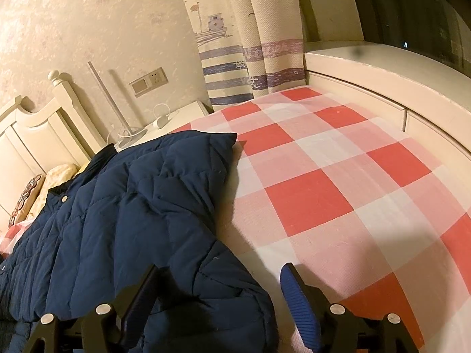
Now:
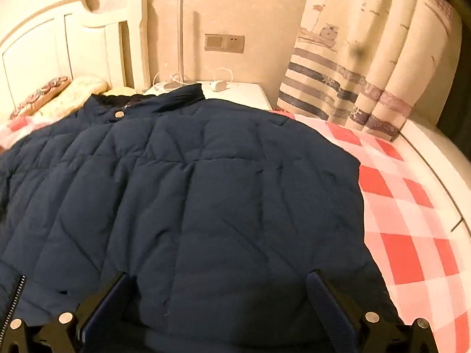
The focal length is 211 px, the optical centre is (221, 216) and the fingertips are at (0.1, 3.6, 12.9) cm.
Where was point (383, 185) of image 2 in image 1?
[280, 135]
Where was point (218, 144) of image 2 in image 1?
[97, 195]
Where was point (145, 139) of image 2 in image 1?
[69, 211]
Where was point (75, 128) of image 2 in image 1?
[43, 221]
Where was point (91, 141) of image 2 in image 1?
[47, 228]
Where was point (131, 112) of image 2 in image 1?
[70, 193]
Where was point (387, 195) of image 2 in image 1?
[283, 143]
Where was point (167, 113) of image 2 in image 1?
[87, 182]
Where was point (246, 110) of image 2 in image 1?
[136, 149]
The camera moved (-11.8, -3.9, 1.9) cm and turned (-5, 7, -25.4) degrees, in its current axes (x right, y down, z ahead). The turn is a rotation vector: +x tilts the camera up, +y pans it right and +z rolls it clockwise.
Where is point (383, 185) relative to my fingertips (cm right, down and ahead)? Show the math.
In image 1: (280, 135)
Lens distortion: too large to triangulate
Depth ~ 19.2 cm
Right of the camera ~ 19.3 cm
Down from the camera ~ -3.7 cm
From the fingertips = (right, down, depth) - fingertips = (19.3, -3.7, 19.2) - (0.1, 3.6, 12.9) = (19.2, -7.3, 6.3) cm
If I closed now, would that point be between the fingertips? no
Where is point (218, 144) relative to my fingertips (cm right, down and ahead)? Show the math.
In image 1: (97, 195)
Lens distortion: too large to triangulate
Depth ~ 14.6 cm
Right of the camera ~ -0.2 cm
Down from the camera ~ -5.2 cm
From the fingertips = (right, down, depth) - fingertips = (-0.2, -5.2, 14.6) - (0.1, 3.6, 12.9) = (-0.3, -8.8, 1.7) cm
If I closed now, would that point be between the fingertips? no
